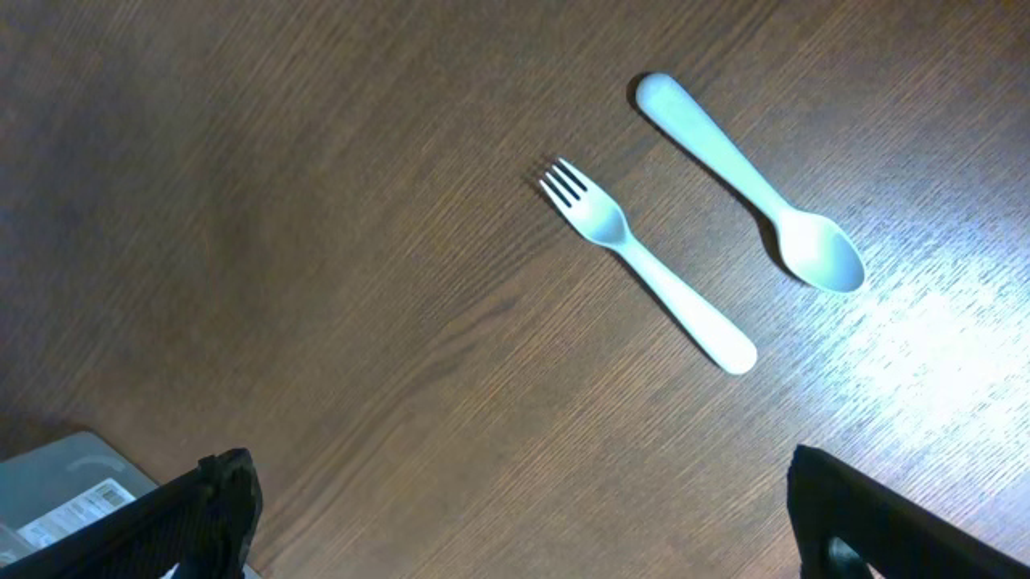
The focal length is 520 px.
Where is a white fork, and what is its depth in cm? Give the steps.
Location: (585, 203)
Edge pixels: (549, 170), (748, 369)
Apparent size = sqrt((748 - 549)**2 + (369 - 170)**2) = 281 px
Real size ~ 16.0 cm
Distance = focal length * real size / apparent size = 520 * 16.0 / 281 = 29.6 cm
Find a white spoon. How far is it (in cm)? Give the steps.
Location: (816, 248)
Edge pixels: (644, 78), (855, 288)
Apparent size = sqrt((855 - 644)**2 + (288 - 78)**2) = 298 px
Real size ~ 16.1 cm
Distance = focal length * real size / apparent size = 520 * 16.1 / 298 = 28.1 cm
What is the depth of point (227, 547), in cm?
8.6
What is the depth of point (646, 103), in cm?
27.9
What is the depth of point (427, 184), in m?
0.302
